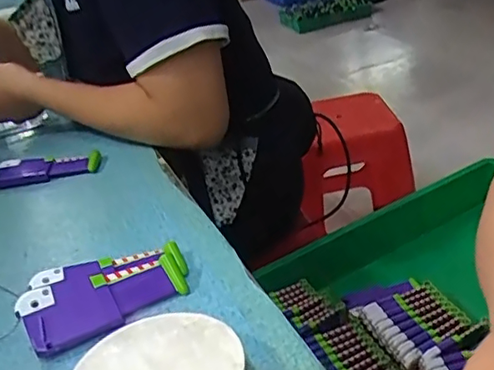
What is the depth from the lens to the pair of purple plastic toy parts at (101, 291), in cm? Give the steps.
Opposite edges: (23, 325), (183, 256)
Real size parallel to the image plane ≈ 13.7 cm
Size in pixels = √((183 - 23)² + (325 - 256)²) = 174 px
Focal length ≈ 580 px
Depth = focal length · real size / size in pixels = 580 · 13.7 / 174 = 45.7 cm
